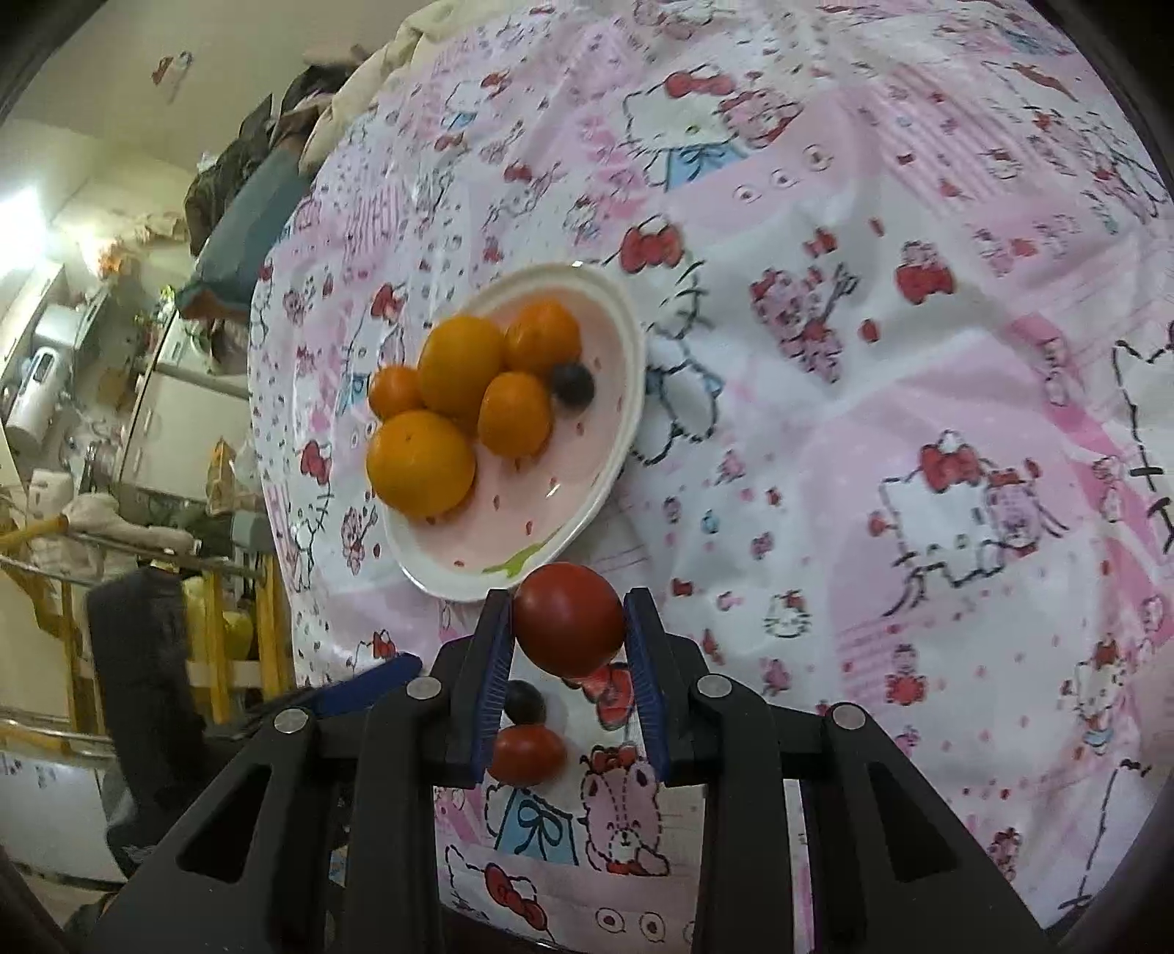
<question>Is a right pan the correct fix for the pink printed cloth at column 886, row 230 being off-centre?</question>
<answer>Yes</answer>
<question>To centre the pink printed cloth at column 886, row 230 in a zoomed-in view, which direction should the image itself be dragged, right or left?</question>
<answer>Left</answer>
